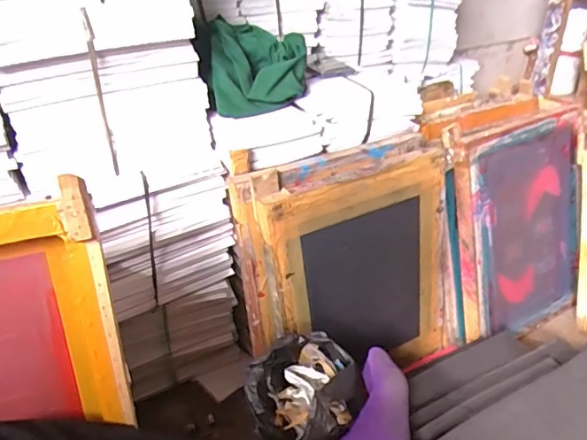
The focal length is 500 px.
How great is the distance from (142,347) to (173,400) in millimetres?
117

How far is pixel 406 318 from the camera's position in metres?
0.96

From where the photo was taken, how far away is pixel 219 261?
92.8 centimetres

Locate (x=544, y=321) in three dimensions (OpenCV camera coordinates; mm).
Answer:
(553, 225, 1091)

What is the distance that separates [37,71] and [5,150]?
0.12 meters

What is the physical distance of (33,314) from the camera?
0.60m

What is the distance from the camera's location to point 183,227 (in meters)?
0.87

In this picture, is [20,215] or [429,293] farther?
[429,293]

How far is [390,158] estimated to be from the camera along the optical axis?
2.747 ft

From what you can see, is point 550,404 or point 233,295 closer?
point 550,404

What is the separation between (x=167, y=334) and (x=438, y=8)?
3.125 feet

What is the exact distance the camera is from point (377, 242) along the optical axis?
0.85 metres

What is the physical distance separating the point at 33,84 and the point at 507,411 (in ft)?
2.71

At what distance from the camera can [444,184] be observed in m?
0.88

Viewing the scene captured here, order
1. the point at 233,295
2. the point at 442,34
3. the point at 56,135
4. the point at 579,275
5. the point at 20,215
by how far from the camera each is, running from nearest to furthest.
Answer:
the point at 20,215 < the point at 56,135 < the point at 233,295 < the point at 579,275 < the point at 442,34

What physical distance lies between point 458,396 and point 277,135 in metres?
0.52

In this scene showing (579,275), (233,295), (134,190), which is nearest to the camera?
(134,190)

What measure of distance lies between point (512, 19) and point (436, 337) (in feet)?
3.82

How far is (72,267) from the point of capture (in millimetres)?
578

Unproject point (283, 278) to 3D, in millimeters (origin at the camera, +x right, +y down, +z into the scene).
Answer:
(-15, 91, 779)

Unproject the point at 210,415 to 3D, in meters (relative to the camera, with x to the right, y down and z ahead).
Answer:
(-0.154, 0.361, 0.925)

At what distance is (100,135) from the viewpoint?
751 millimetres

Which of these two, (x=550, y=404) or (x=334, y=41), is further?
(x=334, y=41)
